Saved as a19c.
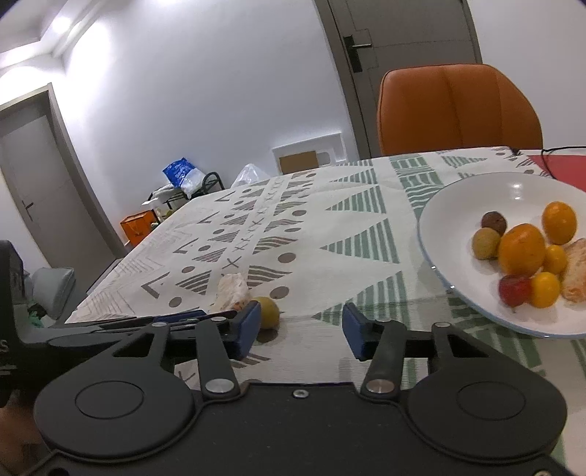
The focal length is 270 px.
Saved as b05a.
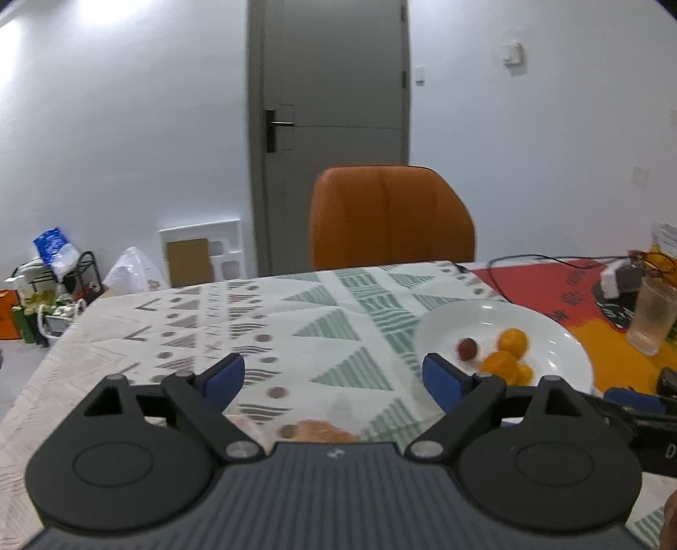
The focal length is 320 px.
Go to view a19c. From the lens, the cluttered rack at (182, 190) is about 1751 mm away.
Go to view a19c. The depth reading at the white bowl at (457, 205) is 223 mm.
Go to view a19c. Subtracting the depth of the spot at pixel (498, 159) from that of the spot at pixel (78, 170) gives 1534 mm.
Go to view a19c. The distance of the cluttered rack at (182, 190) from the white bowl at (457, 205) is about 1835 mm.
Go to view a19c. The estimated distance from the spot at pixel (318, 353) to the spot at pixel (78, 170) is 2788 mm.
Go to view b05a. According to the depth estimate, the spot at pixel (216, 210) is 1543 mm from the camera.
